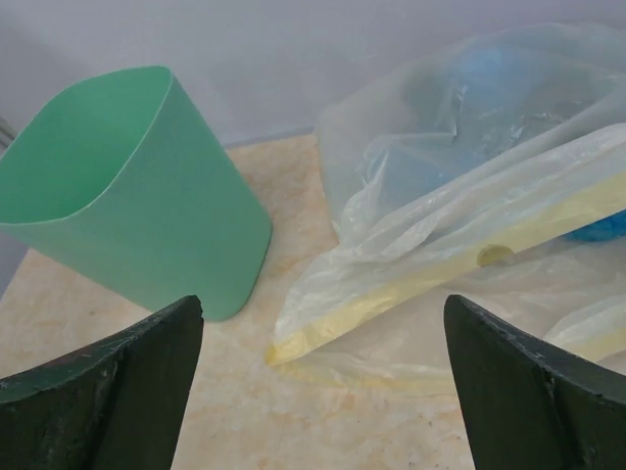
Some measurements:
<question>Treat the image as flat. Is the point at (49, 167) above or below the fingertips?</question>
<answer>Above.</answer>
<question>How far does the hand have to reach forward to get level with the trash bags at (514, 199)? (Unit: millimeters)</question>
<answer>About 165 mm.</answer>
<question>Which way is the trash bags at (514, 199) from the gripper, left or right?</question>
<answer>Right.</answer>
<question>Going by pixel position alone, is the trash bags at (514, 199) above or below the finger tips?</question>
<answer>Above.</answer>
